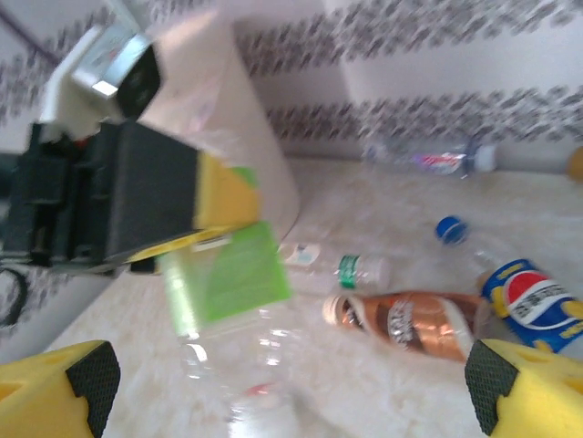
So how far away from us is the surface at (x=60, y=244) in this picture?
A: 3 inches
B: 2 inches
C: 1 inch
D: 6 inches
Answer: D
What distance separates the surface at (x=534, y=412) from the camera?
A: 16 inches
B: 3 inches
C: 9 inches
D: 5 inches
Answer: B
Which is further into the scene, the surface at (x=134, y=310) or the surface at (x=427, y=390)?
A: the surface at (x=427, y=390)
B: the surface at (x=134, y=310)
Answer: B
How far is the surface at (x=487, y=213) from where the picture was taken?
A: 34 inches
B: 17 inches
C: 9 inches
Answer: B
